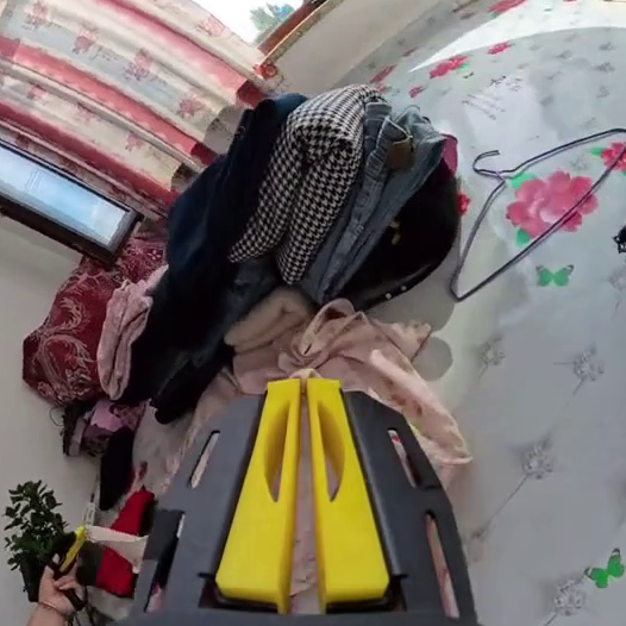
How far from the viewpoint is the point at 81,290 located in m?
1.405

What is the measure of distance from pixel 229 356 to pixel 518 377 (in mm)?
703

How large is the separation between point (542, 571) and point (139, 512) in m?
0.974

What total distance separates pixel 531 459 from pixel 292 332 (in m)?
0.535

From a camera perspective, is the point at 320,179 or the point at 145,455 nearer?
the point at 320,179

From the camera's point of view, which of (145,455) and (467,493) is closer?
(467,493)

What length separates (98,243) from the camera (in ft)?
4.976

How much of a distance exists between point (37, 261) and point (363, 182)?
84.88 inches

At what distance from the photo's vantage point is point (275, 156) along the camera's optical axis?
46.6 cm

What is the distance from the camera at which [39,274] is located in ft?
5.436

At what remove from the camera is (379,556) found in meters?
0.055

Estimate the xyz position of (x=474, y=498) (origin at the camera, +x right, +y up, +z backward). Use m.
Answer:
(0.182, -0.191, -0.304)

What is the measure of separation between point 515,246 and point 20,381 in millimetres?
2005

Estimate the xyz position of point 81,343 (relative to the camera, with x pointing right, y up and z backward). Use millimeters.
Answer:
(-1013, -88, -1258)

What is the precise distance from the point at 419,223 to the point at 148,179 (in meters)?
1.582

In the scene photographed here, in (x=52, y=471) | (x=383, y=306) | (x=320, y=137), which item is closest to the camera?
(x=320, y=137)

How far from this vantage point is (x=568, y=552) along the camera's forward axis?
205mm

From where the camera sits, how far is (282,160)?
0.460 metres

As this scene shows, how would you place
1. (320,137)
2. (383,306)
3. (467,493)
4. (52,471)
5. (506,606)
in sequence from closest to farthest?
(506,606)
(467,493)
(320,137)
(383,306)
(52,471)

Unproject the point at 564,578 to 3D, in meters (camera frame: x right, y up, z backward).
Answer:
(0.244, -0.225, -0.192)

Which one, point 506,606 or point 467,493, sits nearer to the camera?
point 506,606

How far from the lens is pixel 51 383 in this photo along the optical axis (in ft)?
4.167

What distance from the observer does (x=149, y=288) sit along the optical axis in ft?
2.501
